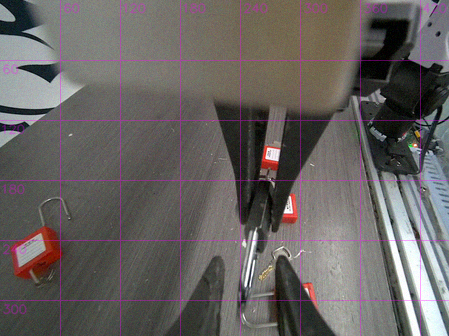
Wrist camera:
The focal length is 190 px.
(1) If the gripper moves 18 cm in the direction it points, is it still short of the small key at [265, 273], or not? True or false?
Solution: false
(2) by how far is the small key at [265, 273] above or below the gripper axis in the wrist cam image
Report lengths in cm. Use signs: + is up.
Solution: -14.8
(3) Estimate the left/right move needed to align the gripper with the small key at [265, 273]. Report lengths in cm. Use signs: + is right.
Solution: 2.5
